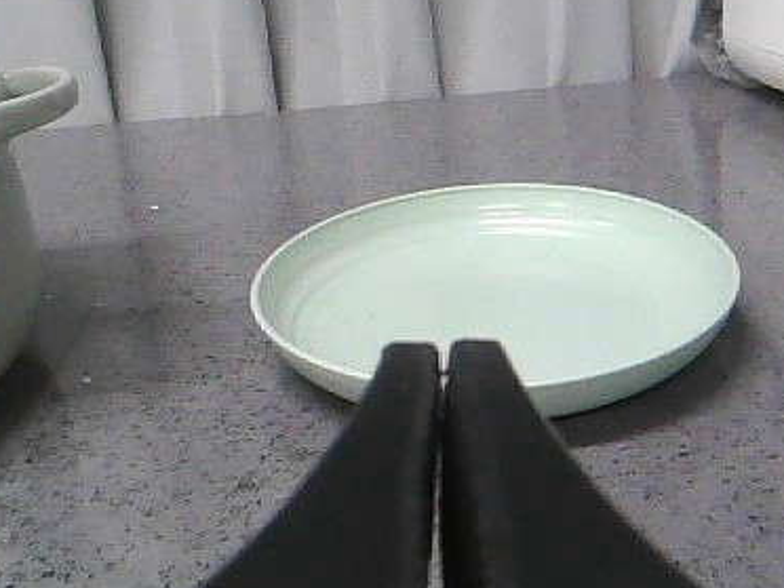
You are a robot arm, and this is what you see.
Align with the green plate: left or right?
right
How far must you still advance to be level with the green plate? Measure in m. Digits only.
0.309
